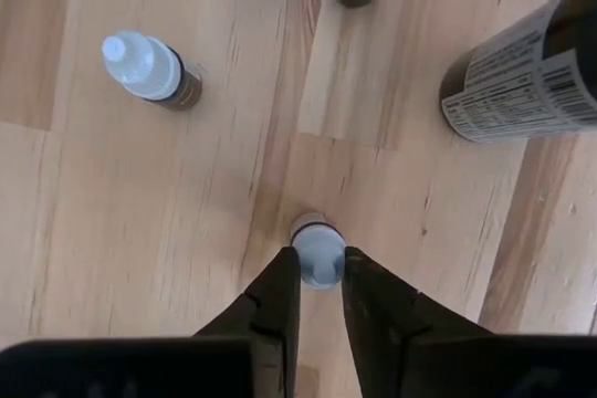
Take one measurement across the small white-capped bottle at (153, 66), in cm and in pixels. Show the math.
Physical size ≈ 1.8 cm
Edge pixels: (134, 94), (167, 46)
Size in the image = sqrt((167 - 134)^2 + (94 - 46)^2) = 58 px
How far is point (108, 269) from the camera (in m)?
0.143
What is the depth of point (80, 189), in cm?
14.0
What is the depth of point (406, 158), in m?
0.137
